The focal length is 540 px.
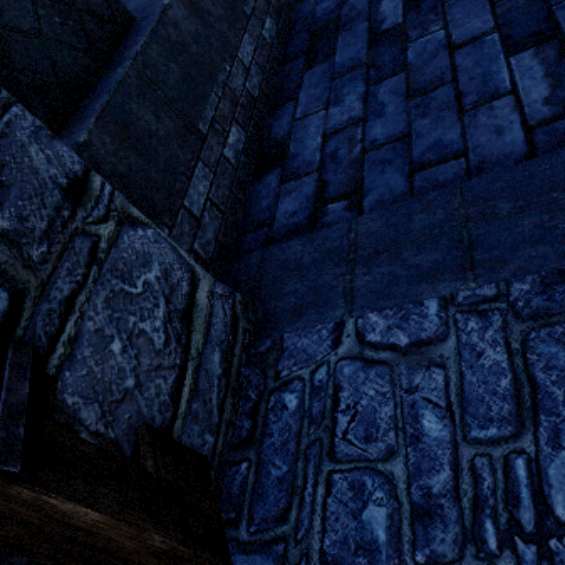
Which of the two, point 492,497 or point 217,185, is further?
point 217,185

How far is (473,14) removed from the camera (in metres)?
3.12

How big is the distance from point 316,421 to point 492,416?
0.66 meters

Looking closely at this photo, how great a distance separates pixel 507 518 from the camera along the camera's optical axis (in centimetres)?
153

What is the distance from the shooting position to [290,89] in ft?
12.8

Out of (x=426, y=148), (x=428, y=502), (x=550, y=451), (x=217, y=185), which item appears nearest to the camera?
(x=550, y=451)

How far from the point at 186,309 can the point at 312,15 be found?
11.4 ft

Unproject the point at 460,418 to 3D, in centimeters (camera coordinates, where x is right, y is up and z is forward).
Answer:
(58, -43, 176)

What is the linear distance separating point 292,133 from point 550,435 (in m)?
2.49

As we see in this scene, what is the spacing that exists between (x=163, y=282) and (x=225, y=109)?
172 centimetres

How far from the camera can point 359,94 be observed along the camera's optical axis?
3.30 m

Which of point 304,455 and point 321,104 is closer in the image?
point 304,455

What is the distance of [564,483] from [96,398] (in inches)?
54.5

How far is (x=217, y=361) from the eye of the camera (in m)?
2.27

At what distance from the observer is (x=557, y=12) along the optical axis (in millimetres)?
2649

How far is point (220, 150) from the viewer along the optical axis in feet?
10.7

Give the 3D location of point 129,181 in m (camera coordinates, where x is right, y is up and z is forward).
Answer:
(-0.71, 0.48, 2.53)

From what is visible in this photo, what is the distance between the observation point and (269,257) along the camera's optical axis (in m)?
2.81

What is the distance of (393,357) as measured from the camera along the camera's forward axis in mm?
2033

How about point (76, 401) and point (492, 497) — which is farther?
point (76, 401)

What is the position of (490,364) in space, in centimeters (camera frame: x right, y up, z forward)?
(70, -27, 180)

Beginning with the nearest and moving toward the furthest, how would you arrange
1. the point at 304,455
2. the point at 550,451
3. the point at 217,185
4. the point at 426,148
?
the point at 550,451, the point at 304,455, the point at 426,148, the point at 217,185

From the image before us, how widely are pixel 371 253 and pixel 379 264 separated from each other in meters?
0.09
